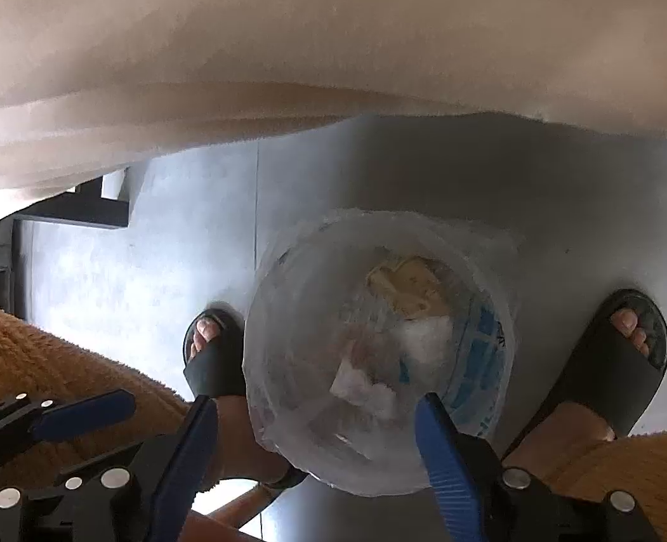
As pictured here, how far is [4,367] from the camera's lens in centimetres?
20.7

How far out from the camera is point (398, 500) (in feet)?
1.451

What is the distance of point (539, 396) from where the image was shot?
0.388 meters

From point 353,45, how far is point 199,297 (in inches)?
21.22

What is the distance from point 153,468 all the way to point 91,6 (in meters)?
0.122

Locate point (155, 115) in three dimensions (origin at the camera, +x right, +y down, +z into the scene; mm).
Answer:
(-75, -69, 147)

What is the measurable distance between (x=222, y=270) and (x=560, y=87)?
20.59 inches

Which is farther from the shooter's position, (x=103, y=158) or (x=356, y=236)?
(x=356, y=236)

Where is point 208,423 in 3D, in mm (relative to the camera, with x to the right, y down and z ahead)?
(-36, 43, 102)

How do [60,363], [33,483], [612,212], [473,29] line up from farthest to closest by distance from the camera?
[612,212] > [60,363] > [33,483] > [473,29]

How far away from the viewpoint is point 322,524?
0.483 metres

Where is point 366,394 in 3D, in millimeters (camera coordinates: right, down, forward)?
(39, 141, 431)

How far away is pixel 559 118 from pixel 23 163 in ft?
0.929

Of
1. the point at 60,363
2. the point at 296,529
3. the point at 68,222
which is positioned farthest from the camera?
the point at 68,222

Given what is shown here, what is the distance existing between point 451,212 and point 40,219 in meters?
0.620

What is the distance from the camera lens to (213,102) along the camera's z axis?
0.463 ft

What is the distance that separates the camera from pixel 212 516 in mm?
425

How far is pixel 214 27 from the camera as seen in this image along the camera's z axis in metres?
0.093

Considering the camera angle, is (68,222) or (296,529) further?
(68,222)

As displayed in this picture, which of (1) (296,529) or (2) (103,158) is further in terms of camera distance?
(1) (296,529)

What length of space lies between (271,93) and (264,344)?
0.271m

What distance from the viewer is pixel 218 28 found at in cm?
9.4

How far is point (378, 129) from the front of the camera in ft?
1.550
